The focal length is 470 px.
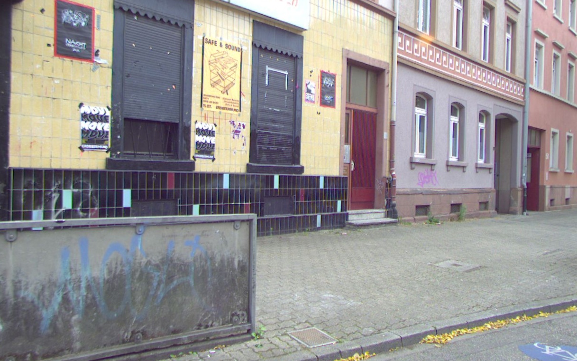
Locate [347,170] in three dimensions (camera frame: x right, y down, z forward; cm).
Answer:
(138, -22, 1118)

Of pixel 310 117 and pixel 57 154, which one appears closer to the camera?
pixel 57 154

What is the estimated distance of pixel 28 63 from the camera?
18.9ft

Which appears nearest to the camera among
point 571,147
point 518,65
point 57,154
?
point 57,154

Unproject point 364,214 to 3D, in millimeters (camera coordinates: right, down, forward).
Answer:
(1773, 767, 11168)

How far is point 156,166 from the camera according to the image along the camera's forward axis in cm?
710

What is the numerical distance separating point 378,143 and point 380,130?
0.33 meters

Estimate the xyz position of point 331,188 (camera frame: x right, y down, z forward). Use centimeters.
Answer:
(90, 16, 1021)

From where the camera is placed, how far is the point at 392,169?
39.8 ft

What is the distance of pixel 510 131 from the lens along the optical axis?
63.7 ft

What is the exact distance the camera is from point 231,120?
325 inches

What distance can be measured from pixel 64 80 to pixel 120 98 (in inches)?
31.6

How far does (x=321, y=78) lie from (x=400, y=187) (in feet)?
13.1

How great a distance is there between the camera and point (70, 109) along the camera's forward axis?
6195mm

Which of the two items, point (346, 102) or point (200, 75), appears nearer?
point (200, 75)

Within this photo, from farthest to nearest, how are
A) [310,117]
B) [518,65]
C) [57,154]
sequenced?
[518,65] > [310,117] > [57,154]

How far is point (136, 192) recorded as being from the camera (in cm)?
685

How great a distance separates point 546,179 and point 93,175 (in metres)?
20.8

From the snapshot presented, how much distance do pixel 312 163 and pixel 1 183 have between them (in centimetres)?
593

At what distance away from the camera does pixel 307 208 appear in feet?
31.7

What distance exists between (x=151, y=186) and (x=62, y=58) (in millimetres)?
2114

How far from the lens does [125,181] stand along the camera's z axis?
6.68m

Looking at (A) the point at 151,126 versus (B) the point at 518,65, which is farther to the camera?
(B) the point at 518,65
